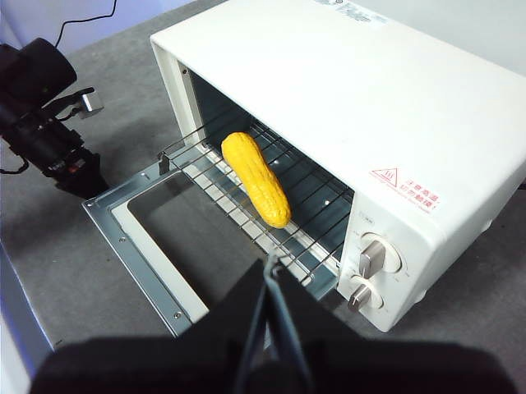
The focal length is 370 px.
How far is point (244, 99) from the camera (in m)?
0.337
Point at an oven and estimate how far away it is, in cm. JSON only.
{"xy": [346, 91], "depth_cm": 33.1}
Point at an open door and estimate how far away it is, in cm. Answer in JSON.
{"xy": [140, 247], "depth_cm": 47.1}
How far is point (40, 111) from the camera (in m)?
0.414
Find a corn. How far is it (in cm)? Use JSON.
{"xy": [256, 179], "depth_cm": 39.2}
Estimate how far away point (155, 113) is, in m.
0.643
